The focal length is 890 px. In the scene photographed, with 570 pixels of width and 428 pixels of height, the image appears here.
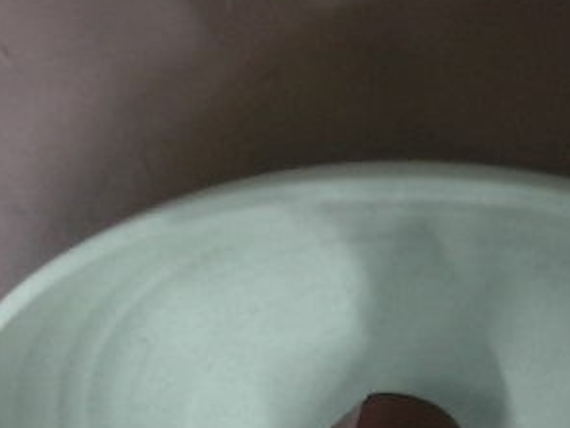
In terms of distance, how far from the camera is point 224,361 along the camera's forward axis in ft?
0.590

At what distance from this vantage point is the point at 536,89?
0.134m

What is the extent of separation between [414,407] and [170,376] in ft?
0.169

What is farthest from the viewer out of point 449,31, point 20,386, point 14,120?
point 20,386

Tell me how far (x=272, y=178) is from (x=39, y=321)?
5.9 centimetres

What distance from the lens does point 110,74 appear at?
14.6 centimetres

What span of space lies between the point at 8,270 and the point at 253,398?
0.056m

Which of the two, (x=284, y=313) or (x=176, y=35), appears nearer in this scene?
(x=176, y=35)

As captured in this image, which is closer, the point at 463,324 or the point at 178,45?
the point at 178,45

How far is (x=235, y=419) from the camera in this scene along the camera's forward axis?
0.190m

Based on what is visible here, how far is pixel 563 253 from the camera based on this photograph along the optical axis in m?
0.146

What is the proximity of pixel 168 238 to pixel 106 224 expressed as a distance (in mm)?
23

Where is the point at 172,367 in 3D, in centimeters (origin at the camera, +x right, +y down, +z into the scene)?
(-2.3, 3.1, 18.3)

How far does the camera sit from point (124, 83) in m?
0.147

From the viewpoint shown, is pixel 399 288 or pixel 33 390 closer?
pixel 399 288

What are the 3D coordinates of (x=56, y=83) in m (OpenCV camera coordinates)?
(-0.038, -0.022, 0.150)

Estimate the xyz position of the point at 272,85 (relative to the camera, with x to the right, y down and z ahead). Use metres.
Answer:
(-0.002, -0.020, 0.142)

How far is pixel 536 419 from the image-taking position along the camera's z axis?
0.572 feet

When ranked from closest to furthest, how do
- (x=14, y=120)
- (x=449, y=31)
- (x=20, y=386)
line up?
(x=449, y=31) < (x=14, y=120) < (x=20, y=386)

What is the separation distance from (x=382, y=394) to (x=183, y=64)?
74 mm

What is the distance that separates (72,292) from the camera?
0.154 meters

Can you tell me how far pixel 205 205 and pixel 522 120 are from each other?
5.2 cm

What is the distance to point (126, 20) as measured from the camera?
0.459 feet
